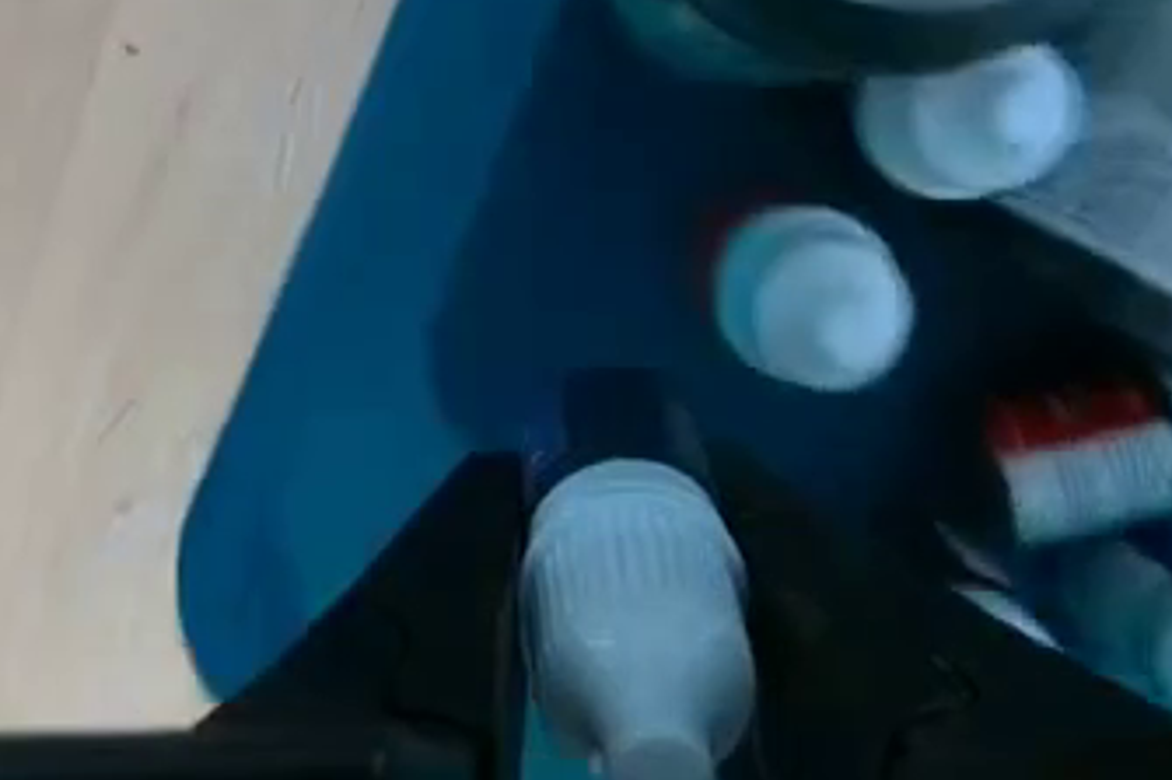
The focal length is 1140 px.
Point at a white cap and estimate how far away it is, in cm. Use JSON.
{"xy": [641, 666], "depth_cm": 7.1}
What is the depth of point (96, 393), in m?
0.173
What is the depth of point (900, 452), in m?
0.154
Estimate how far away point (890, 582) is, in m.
0.075
